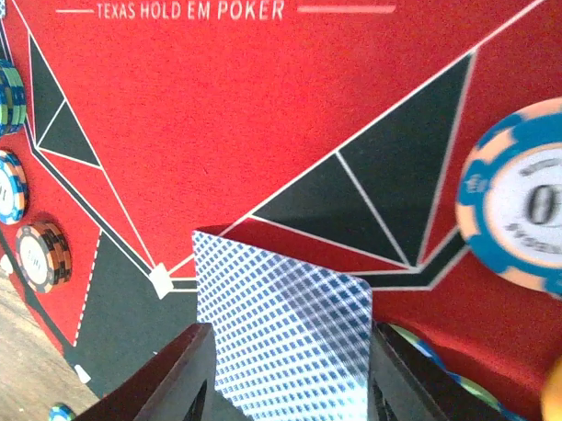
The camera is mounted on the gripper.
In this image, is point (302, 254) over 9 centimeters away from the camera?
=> Yes.
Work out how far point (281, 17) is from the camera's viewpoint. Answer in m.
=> 0.110
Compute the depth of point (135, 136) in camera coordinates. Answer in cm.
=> 15.3
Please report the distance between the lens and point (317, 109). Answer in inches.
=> 4.3
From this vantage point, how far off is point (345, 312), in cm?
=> 10.8
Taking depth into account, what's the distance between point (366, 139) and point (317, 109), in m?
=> 0.018
